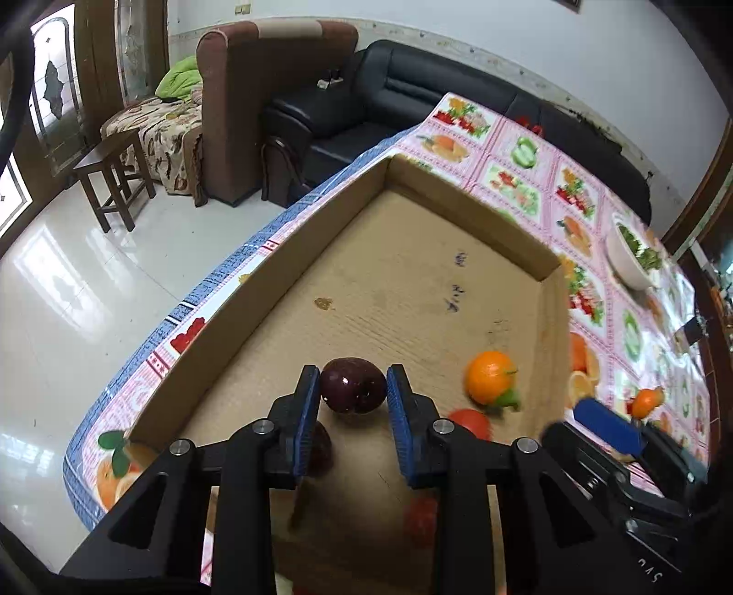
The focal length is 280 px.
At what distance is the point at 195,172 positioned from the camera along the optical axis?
116.2 centimetres

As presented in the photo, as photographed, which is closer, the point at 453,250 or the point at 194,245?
the point at 453,250

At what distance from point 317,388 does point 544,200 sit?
0.445 meters

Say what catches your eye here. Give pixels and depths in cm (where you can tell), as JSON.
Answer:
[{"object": "red tomato", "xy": [470, 422]}, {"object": "glossy dark purple plum", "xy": [353, 386], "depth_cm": 11.7}, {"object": "shallow open box", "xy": [412, 284], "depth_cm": 21.0}, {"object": "orange tangerine", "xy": [490, 376], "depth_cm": 14.9}, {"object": "fruit-print tablecloth", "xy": [527, 183], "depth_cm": 36.3}]

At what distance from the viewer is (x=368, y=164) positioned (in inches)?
12.09

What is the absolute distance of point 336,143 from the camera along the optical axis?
1.072 metres

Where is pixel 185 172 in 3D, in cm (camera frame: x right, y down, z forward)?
(-88.8, -68.1, 120.2)

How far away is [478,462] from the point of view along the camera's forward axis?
0.202 feet

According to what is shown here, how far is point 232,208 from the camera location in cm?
135.6

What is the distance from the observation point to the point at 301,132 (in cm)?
103.0

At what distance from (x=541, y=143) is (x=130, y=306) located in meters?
1.495

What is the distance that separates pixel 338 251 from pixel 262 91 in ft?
3.956

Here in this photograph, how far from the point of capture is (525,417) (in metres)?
0.166

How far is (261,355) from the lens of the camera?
0.528ft

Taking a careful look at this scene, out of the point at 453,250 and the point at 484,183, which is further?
the point at 484,183

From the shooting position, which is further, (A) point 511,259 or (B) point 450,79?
(B) point 450,79

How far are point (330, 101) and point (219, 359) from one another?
1.332 meters

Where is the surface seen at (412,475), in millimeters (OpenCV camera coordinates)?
(16, 48, 66)
